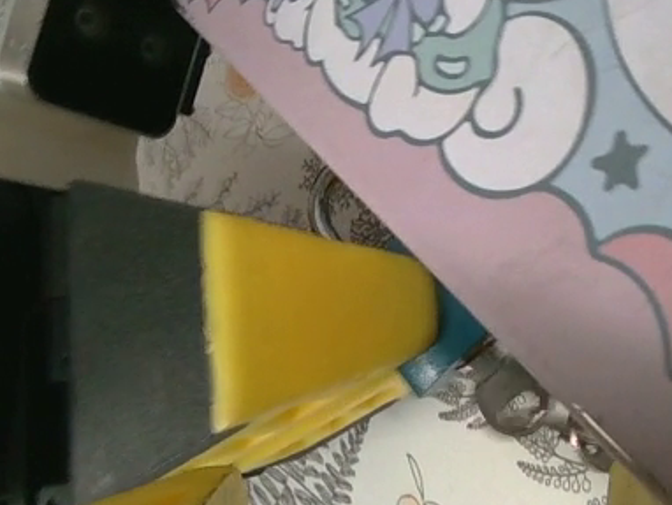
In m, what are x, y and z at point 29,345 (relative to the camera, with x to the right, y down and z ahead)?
(-0.058, 0.018, 0.139)

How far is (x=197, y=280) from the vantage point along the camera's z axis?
0.11m

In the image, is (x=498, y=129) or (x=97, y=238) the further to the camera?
(x=97, y=238)

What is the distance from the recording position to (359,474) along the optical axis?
187 millimetres

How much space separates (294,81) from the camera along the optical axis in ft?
0.36

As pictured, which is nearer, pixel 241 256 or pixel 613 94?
pixel 613 94

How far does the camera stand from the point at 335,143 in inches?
3.88

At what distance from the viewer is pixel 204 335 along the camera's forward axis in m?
0.11

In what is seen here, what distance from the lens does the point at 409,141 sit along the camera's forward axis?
3.36 inches

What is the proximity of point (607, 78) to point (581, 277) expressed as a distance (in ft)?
0.06

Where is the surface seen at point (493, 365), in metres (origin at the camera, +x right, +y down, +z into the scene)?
(0.036, 0.026, 0.156)

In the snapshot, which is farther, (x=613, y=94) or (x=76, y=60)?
(x=76, y=60)

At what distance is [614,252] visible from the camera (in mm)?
61

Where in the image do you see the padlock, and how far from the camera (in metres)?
(451, 333), 0.116 metres

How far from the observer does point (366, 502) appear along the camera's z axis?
0.599 ft

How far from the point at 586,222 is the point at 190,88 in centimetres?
13.8

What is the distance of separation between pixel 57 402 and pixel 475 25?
10.6cm

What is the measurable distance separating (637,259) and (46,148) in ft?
0.46
